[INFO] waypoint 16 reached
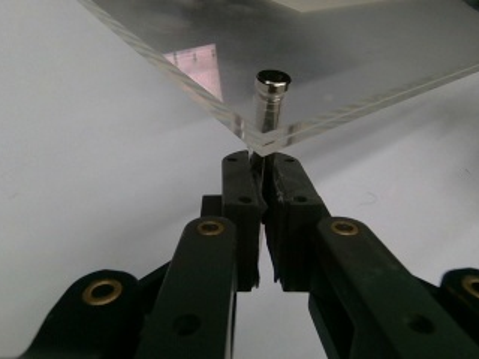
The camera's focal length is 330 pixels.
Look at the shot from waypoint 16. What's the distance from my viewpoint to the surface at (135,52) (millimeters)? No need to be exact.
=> 223
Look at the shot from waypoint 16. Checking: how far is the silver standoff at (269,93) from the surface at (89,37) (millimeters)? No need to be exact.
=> 187
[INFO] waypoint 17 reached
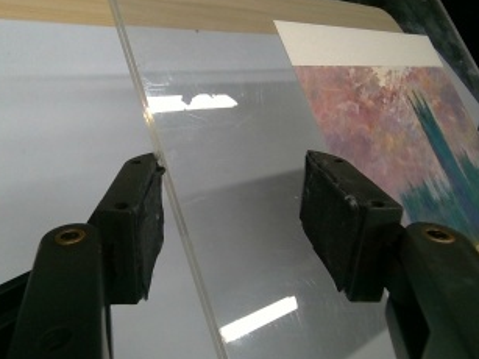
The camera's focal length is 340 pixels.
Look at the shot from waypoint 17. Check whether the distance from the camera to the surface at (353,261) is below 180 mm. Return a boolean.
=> true
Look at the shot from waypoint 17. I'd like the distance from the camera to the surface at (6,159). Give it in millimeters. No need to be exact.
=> 157
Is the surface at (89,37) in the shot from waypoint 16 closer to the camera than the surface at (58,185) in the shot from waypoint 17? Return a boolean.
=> false
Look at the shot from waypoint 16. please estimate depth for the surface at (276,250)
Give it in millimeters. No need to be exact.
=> 85
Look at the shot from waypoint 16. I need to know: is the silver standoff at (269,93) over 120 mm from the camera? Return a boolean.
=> false
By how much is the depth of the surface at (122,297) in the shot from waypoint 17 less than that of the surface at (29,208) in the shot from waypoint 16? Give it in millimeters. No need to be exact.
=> 67
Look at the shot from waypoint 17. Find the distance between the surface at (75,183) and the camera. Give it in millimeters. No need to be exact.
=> 168
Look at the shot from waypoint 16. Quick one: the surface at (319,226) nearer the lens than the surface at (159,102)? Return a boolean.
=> true
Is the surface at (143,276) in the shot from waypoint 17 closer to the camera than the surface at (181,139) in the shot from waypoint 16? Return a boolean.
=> true
